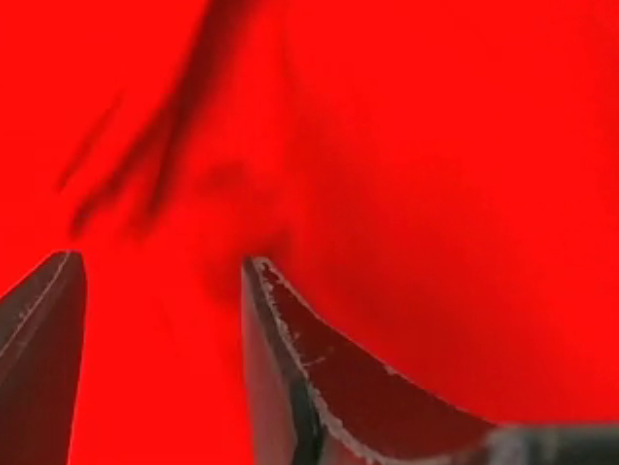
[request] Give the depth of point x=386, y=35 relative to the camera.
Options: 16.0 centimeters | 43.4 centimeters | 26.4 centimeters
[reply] 16.0 centimeters
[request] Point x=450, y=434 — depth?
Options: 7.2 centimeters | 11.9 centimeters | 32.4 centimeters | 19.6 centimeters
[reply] 7.2 centimeters
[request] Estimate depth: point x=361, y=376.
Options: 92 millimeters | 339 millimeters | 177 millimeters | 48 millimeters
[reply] 92 millimeters
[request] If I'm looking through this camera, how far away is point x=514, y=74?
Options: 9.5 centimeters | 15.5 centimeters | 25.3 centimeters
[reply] 15.5 centimeters
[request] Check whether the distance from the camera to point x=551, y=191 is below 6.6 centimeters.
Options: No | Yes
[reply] No
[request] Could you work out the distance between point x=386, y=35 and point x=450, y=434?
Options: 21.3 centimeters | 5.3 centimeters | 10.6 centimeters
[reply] 10.6 centimeters
